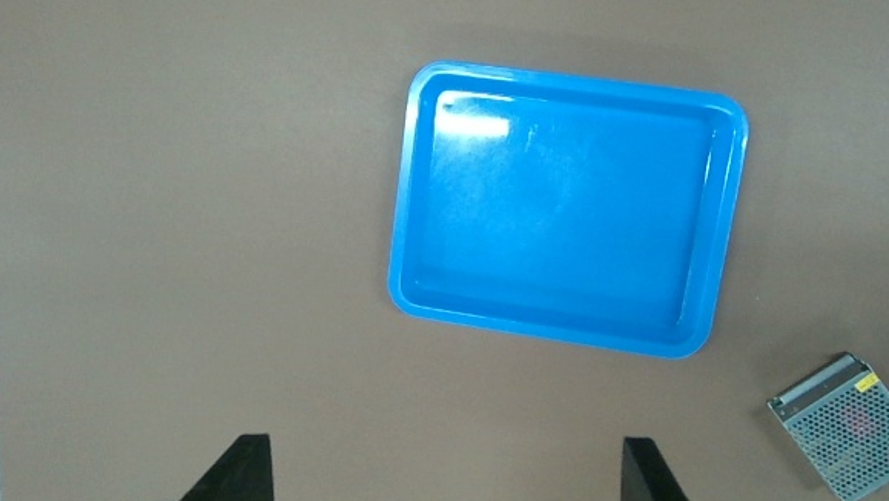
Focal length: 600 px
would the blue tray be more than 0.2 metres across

yes

